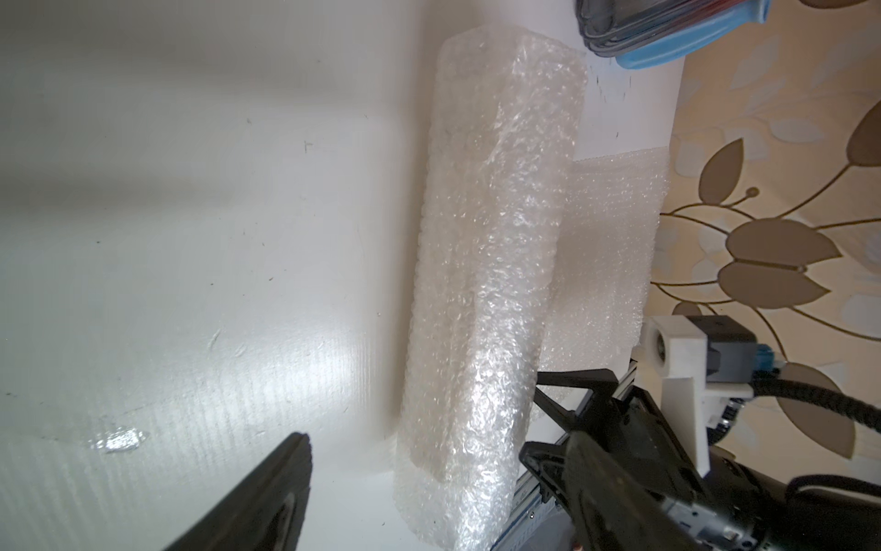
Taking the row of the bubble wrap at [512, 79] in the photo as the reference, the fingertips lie below it.
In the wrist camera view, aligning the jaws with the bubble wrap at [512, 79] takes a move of 38 mm right and 100 mm up.
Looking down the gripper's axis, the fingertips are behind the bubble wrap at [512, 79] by 123 mm.
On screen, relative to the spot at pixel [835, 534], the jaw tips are higher.
